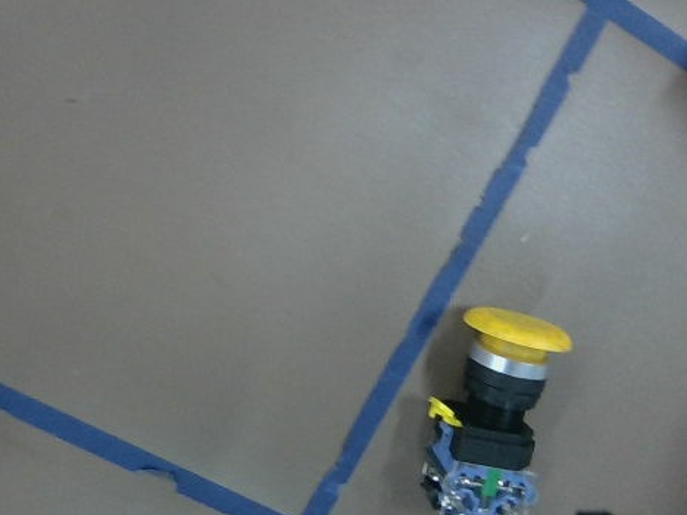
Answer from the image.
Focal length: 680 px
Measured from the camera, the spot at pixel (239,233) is 25.1 centimetres away.
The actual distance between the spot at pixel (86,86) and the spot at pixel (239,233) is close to 7.4 centimetres.
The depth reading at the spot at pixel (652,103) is 27.1 centimetres.
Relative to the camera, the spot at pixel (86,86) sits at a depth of 23.7 centimetres.
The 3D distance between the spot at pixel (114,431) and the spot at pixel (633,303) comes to 21.0 centimetres.
